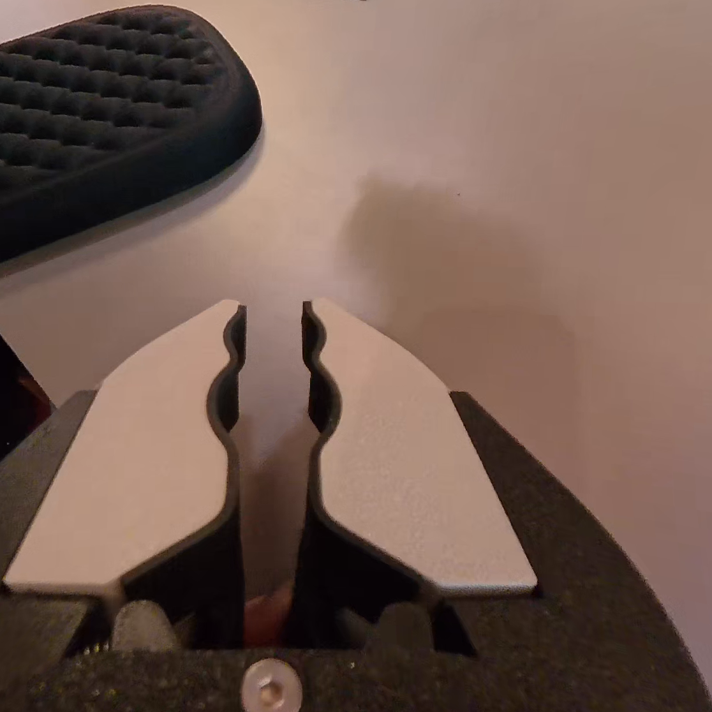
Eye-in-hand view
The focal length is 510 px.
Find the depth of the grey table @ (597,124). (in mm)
around 221 mm

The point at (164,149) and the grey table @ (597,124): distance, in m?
around 0.17 m

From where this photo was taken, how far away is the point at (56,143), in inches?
around 7 in

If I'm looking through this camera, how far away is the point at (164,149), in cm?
around 19 cm

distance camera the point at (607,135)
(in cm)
around 22 cm

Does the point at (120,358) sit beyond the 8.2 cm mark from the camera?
yes

